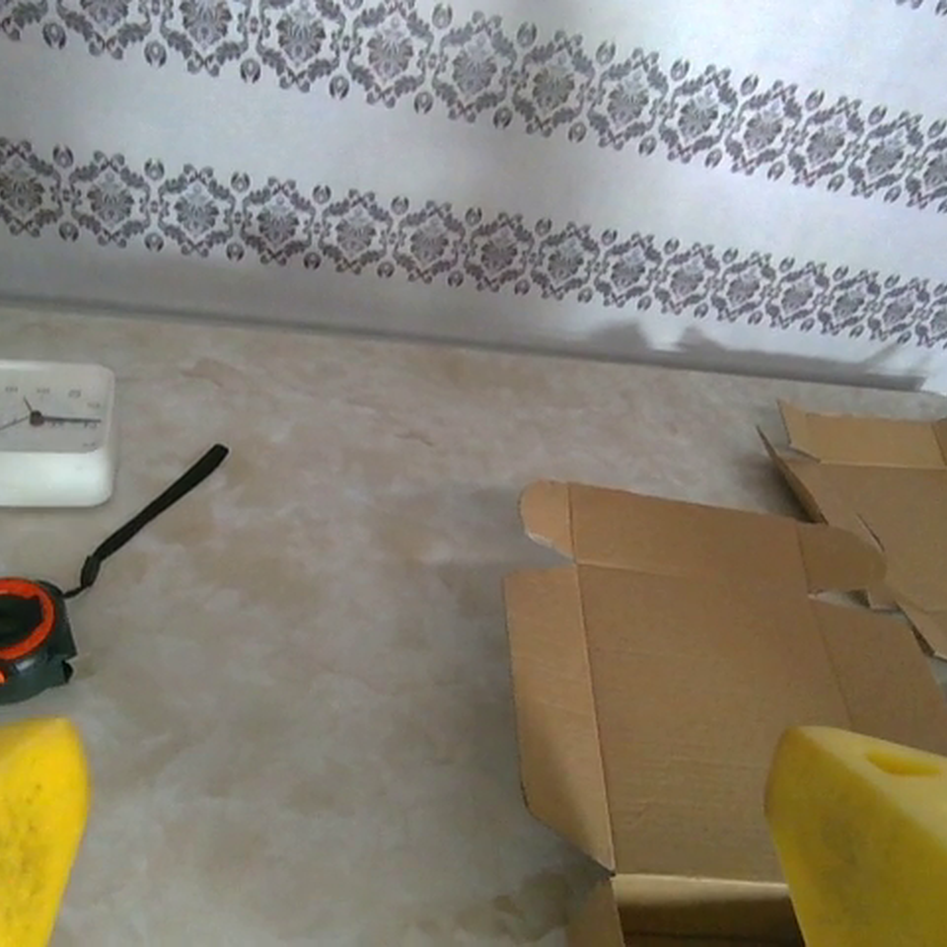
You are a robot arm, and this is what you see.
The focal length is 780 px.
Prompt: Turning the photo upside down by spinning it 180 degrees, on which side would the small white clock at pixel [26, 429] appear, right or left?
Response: Right.

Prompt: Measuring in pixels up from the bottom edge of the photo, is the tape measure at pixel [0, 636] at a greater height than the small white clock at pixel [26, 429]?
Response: No.

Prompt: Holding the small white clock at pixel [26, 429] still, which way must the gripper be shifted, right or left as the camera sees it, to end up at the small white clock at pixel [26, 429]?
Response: Left.

